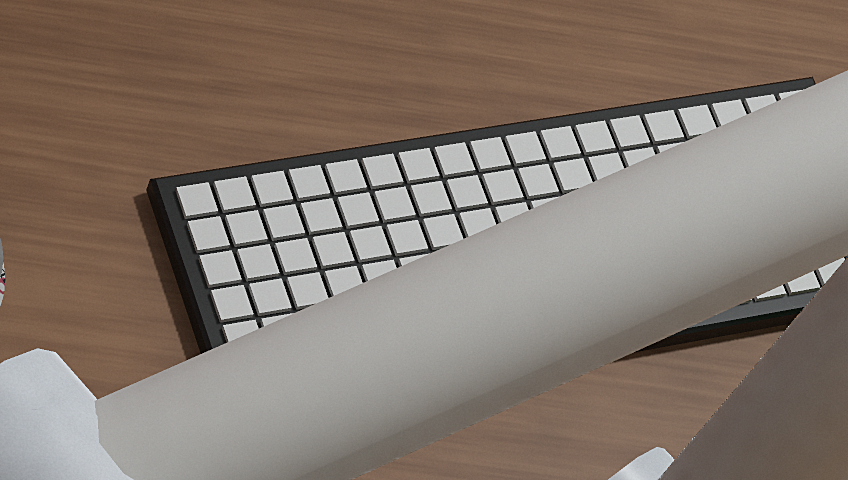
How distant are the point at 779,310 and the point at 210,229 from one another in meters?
0.283

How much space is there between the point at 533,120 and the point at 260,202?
15.4 cm

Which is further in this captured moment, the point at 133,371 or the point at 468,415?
the point at 133,371

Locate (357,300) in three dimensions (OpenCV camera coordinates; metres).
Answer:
(-0.022, 0.020, 1.138)

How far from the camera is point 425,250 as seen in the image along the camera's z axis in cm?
166.0

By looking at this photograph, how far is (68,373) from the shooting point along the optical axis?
1131mm

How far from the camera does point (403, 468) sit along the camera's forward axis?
1.612m

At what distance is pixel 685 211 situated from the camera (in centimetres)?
115.1

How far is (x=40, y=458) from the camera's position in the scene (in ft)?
3.593

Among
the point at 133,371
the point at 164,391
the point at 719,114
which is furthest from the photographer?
the point at 719,114

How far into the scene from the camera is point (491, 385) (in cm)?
113.8

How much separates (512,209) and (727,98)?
14.3cm

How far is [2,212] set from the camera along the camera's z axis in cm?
163.0

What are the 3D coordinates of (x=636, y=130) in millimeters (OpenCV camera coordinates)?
(105, -54, 1725)

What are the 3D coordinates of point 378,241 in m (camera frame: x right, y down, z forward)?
(-0.022, 0.001, 1.653)

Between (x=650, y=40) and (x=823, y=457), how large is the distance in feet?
1.606

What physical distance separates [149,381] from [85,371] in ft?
1.547

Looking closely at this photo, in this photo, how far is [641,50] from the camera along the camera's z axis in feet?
5.820

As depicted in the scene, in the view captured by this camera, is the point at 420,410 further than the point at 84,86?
No

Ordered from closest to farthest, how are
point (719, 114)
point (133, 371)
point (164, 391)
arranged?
1. point (164, 391)
2. point (133, 371)
3. point (719, 114)

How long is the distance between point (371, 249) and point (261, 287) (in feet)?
0.197

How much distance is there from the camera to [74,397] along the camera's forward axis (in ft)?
3.665

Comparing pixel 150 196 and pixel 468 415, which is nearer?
pixel 468 415
